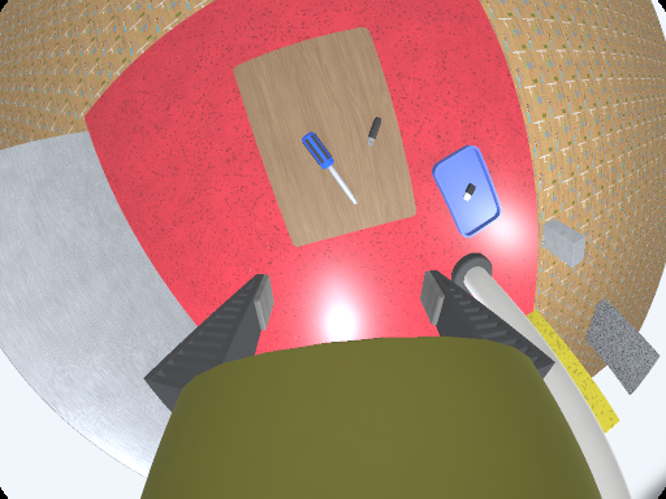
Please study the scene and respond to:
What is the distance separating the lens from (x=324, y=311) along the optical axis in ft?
1.649

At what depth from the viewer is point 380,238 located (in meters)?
0.435

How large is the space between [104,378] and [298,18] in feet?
2.324

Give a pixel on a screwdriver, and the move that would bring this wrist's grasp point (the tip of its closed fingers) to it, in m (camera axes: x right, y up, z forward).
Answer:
(325, 160), offset (-0.017, 0.147, 0.252)

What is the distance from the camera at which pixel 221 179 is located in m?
0.389

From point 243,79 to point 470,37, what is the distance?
383mm

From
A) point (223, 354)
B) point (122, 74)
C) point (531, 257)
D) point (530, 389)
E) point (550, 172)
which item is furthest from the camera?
point (550, 172)

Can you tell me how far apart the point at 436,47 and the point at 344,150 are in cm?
23.9

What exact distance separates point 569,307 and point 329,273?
241.4cm

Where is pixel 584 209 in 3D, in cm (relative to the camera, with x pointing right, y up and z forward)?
(178.6, 28.2, 116.1)

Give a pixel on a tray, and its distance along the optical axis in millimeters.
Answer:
(455, 185), 390 millimeters

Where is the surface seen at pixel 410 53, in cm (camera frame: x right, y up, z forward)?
(12.0, 30.4, 30.1)

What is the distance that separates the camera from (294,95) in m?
0.334

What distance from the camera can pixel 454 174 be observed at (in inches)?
15.05

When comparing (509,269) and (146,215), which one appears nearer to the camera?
(146,215)

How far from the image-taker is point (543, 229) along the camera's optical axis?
1.226m

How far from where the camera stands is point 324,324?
0.518 m

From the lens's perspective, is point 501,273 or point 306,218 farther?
point 501,273

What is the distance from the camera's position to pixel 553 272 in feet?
4.499

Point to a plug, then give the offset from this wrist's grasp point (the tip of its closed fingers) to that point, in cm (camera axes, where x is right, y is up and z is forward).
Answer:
(373,130), offset (5.4, 19.3, 24.2)
